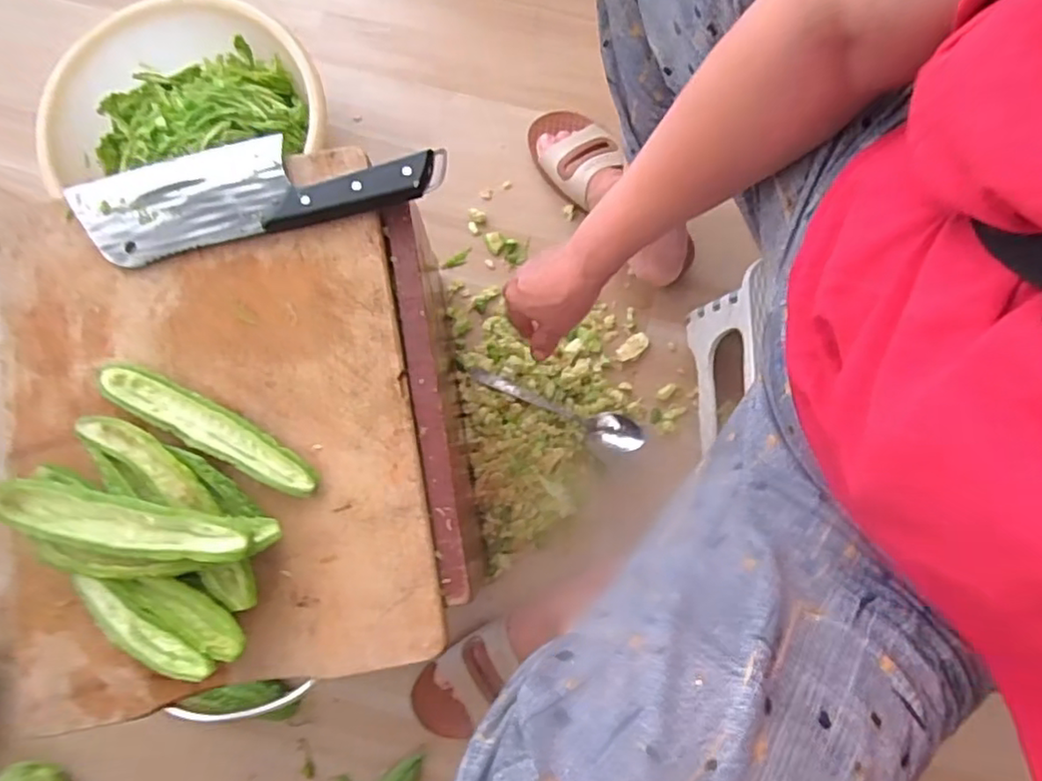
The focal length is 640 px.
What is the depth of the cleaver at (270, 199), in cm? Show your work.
Edge pixels: (90, 237), (444, 150)
Real size ≈ 28.4 cm
Apparent size = √((444 - 90)² + (237 - 150)²) = 365 px
Distance = focal length · real size / apparent size = 640 · 28.4 / 365 = 49.8 cm
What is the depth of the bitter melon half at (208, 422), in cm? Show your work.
Edge pixels: (99, 372), (318, 483)
Real size ≈ 17.9 cm
Apparent size = √((318 - 99)² + (483 - 372)²) = 246 px
Distance = focal length · real size / apparent size = 640 · 17.9 / 246 = 46.6 cm
